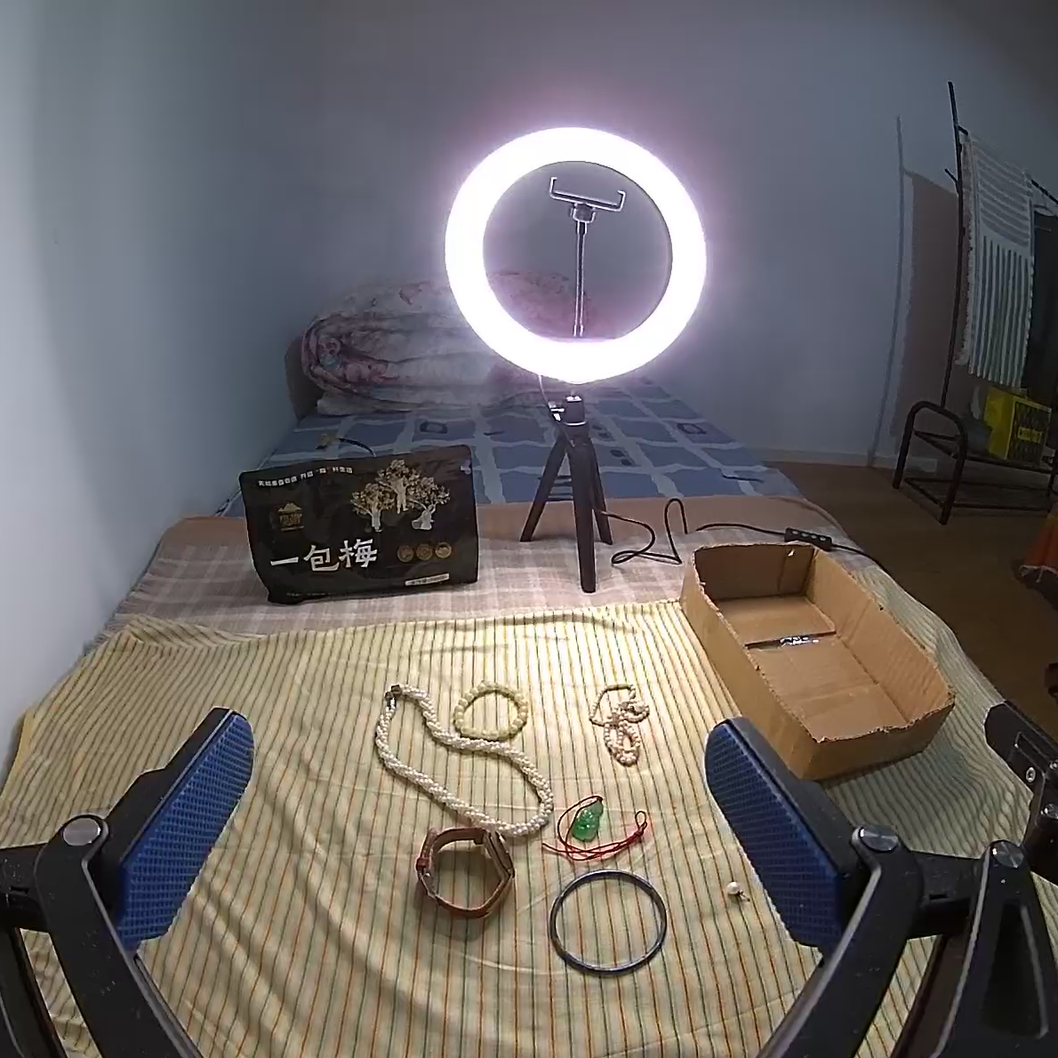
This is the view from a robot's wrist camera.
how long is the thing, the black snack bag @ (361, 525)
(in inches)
9.2 inches, roughly.

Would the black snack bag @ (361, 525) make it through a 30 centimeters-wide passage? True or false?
True.

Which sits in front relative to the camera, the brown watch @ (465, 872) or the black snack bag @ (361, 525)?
Looks like the brown watch.

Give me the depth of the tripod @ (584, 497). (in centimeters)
Somewhere near 56.5 centimeters.

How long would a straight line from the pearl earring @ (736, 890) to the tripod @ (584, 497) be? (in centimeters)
My estimate is 40.6 centimeters.

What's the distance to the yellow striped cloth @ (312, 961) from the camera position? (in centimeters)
Looks like 24.2 centimeters.

